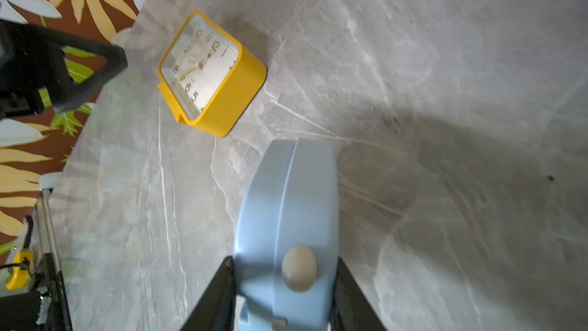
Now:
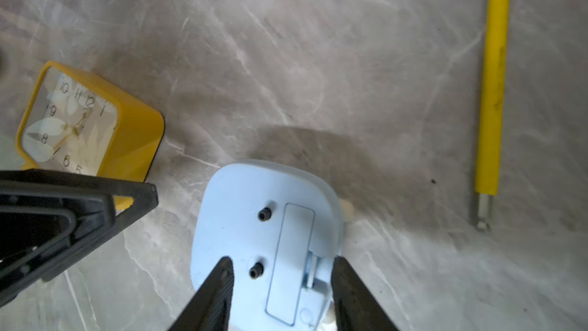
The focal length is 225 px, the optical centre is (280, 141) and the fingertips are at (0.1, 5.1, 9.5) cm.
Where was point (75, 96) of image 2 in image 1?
[205, 40]
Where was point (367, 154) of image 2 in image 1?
[469, 135]
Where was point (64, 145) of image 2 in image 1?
[188, 75]
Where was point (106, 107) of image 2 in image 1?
[227, 50]
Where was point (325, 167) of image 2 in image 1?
[415, 138]
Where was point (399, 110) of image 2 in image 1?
[523, 96]
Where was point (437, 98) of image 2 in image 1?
[580, 90]
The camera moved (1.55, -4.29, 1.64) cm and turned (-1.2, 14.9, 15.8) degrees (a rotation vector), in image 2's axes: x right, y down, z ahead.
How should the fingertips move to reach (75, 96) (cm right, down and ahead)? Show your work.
In image 1: (205, 40)
Lens distortion: small, but non-square pixels can throw off triangulation
Depth by eye: about 22.8 cm
Right of the camera: about -20.9 cm
Down from the camera: about -4.3 cm
From the fingertips = (right, down, depth) - fingertips = (-20.9, -4.3, 22.8) - (0.1, 5.1, 9.5) = (-21.0, -9.4, 13.3) cm
Between the fingers? no
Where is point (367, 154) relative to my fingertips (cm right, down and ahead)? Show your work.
In image 1: (469, 135)
Lens distortion: small
With the camera's turn undone = (469, 135) rotated by (1.2, -14.9, -15.8) degrees = (379, 95)
Parallax in y = 95 - 154 = -59 px
Pixels from centre = 95 - 141 = -46 px
Depth = (focal length * move down - pixels from centre * move ahead) / parallax = (225 * (-4.29) - (-46) * 1.64) / (-59) = (-965.25 - (-75.44)) / (-59) = -889.81 / (-59) = 15.1 cm
Right of the camera = (x - centre x) * depth / focal length = (367 - 280) * 15.1 / 225 = 5.8 cm
Down from the camera = (y - centre y) * depth / focal length = (154 - 141) * 15.1 / 225 = 0.9 cm
From the fingertips = (right, down, depth) - fingertips = (5.8, 0.9, 15.1) - (0.1, 5.1, 9.5) = (5.7, -4.2, 5.6) cm
Between the fingers? no
